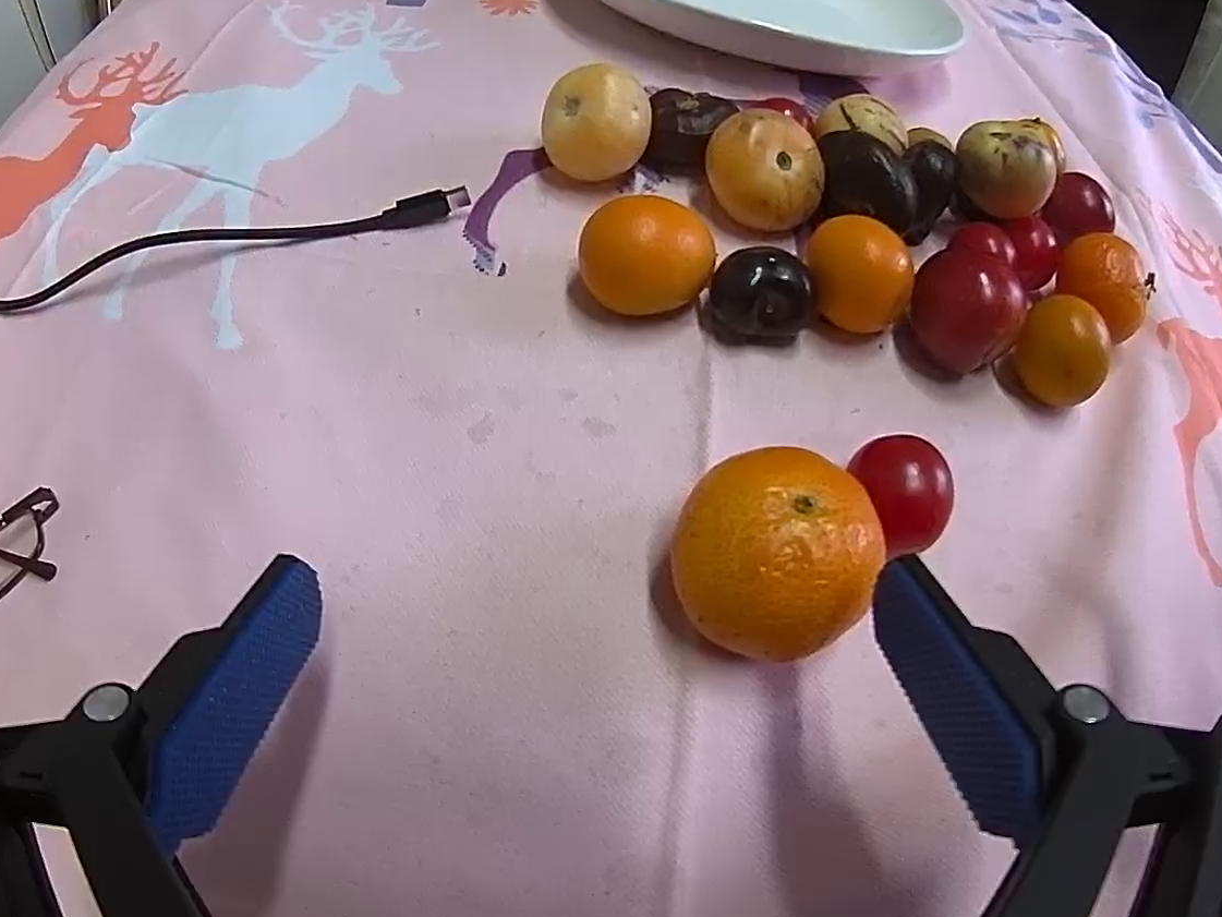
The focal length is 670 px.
Prompt: Set the gripper width for the yellow-orange round fruit at 649,250: how wide is it?
Response: About 0.040 m

Prompt: Which has the larger depth value, the yellow-orange round fruit at 649,250 or the yellow fruit at 601,108?
Response: The yellow fruit

Prompt: what depth is the large orange mandarin at 776,551 at
Response: About 0.123 m

Prompt: Estimate the distance that separates the yellow fruit at 601,108 and the large orange mandarin at 776,551.
Response: About 0.162 m

